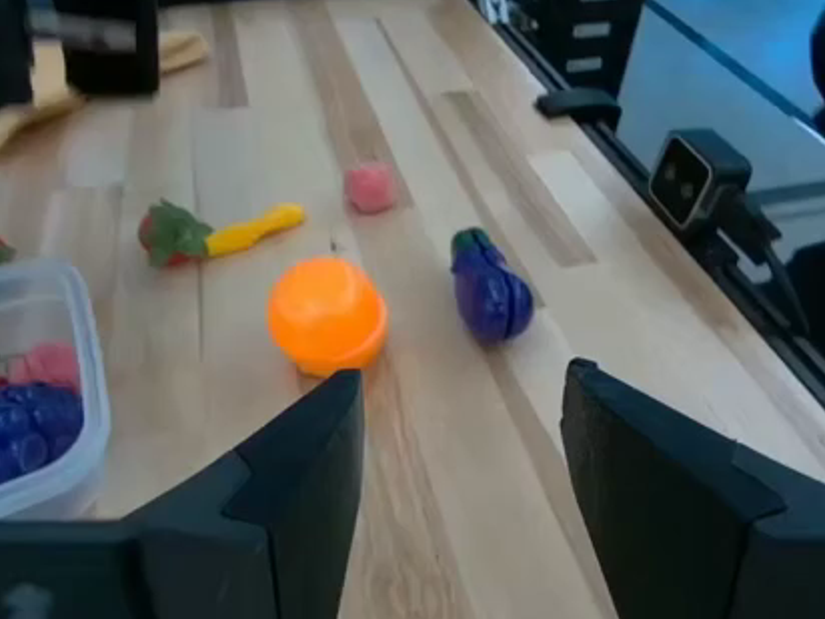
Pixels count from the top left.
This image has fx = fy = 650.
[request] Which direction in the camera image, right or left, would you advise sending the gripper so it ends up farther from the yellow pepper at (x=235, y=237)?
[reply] right
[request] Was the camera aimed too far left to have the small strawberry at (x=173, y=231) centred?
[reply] no
